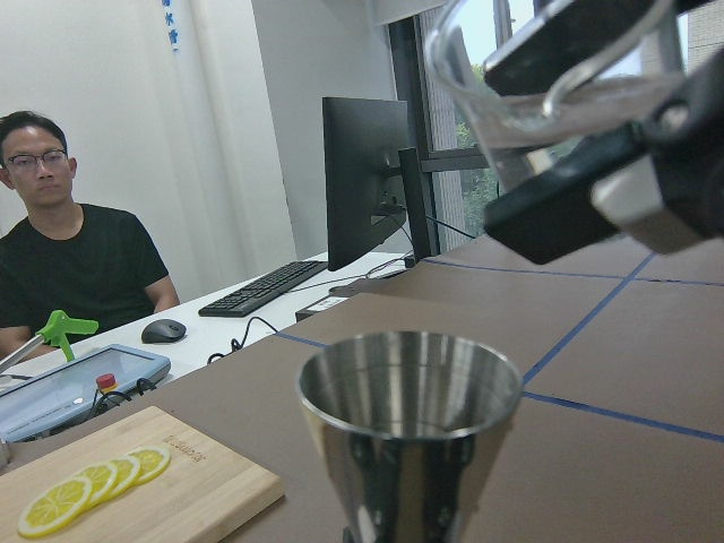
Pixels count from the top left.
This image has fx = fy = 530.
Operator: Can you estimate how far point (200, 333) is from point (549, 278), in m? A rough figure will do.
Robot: 0.75 m
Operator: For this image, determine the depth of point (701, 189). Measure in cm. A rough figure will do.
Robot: 15 cm
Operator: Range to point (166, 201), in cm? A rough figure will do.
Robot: 270 cm
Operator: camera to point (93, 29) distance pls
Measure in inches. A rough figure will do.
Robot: 93 in
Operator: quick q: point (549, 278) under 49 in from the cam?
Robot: yes
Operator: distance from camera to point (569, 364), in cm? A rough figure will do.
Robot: 59 cm
